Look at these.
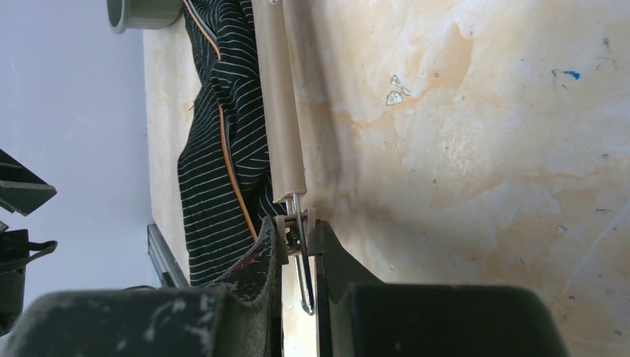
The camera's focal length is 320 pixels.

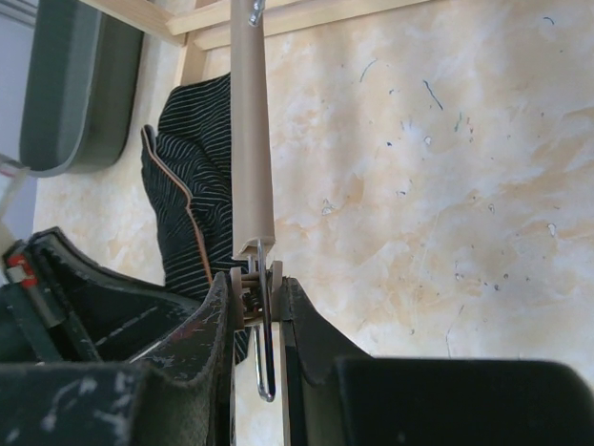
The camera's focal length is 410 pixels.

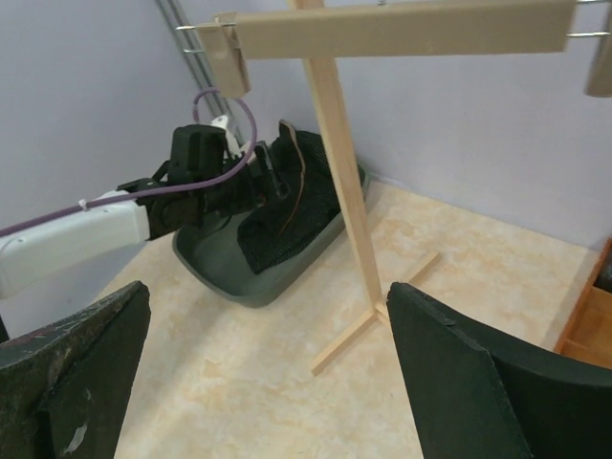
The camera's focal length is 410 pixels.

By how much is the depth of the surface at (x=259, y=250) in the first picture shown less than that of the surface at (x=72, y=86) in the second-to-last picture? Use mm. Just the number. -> 537
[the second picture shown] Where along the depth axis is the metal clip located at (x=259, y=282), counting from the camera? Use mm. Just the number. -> 139
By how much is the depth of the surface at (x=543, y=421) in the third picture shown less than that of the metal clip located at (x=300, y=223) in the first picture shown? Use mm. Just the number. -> 70
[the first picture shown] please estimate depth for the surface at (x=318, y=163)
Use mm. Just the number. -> 175
